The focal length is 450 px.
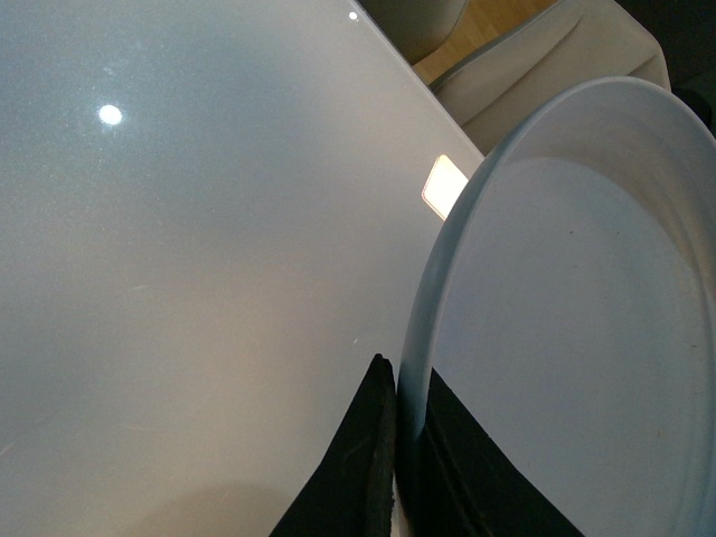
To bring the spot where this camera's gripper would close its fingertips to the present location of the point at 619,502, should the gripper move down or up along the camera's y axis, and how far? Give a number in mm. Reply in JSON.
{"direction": "down", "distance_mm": 62}

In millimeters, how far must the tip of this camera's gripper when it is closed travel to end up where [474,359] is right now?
34

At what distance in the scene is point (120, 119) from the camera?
1.110ft

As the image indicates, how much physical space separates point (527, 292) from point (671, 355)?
0.308 feet

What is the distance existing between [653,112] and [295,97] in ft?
1.171

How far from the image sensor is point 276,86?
43.2 centimetres

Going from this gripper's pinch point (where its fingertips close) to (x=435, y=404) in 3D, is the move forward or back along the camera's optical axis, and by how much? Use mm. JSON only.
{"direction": "back", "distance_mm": 22}

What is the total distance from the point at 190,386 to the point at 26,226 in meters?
0.155

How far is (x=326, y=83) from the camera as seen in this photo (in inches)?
18.44

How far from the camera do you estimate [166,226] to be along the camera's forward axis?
0.344m

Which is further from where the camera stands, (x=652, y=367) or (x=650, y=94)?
(x=652, y=367)

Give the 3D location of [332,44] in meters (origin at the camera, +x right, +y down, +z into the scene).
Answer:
(-0.026, -0.249, 0.482)

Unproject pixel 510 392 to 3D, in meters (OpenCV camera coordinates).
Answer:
(0.046, 0.036, 0.133)

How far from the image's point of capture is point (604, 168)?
0.158 m

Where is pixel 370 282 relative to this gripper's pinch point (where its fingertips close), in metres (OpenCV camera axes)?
(0.006, -0.012, 0.358)

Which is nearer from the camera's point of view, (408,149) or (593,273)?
(593,273)

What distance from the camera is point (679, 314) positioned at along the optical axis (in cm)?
18.6

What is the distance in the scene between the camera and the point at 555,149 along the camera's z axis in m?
0.141

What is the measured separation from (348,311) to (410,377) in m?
0.350

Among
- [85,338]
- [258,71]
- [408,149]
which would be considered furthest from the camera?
[408,149]

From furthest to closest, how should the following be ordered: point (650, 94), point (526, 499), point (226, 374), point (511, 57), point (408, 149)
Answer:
point (511, 57)
point (408, 149)
point (226, 374)
point (650, 94)
point (526, 499)

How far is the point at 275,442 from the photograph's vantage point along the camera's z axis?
36.7cm

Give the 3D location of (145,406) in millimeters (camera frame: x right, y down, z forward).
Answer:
(-149, 94, 314)

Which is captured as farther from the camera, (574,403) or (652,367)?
(652,367)

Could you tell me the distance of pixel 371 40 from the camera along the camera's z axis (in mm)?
519

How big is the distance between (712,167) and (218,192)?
1.075ft

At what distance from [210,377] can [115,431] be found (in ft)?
0.237
